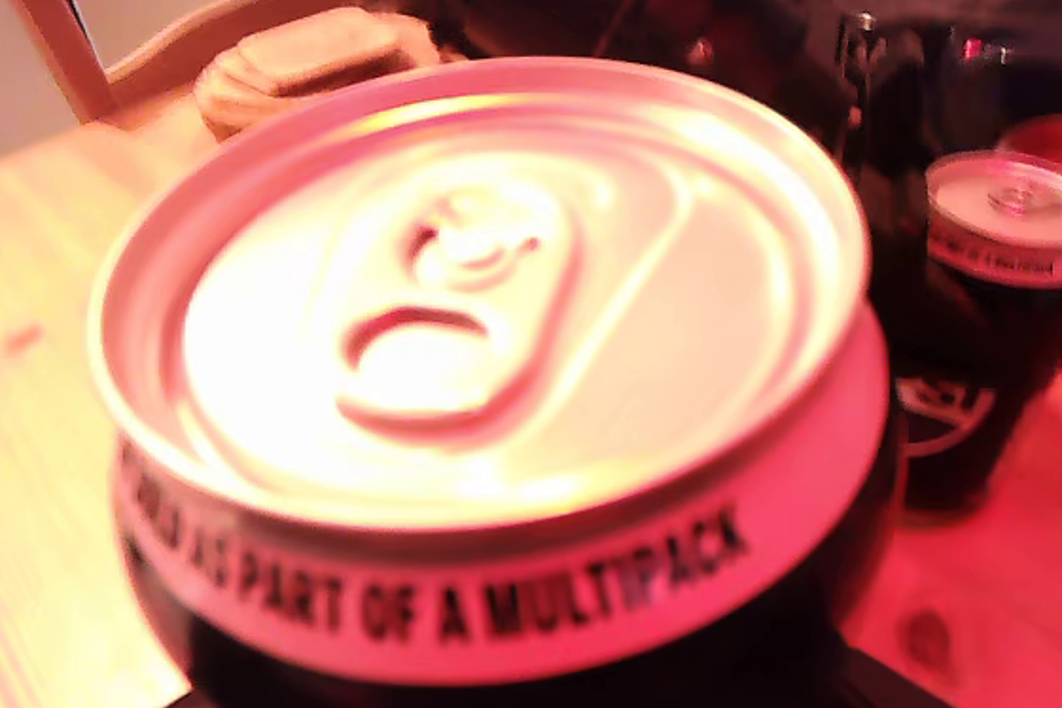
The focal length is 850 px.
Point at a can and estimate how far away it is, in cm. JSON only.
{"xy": [1025, 231], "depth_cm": 24.3}
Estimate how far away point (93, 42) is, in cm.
69.6
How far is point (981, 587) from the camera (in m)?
0.304
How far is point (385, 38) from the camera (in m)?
0.602
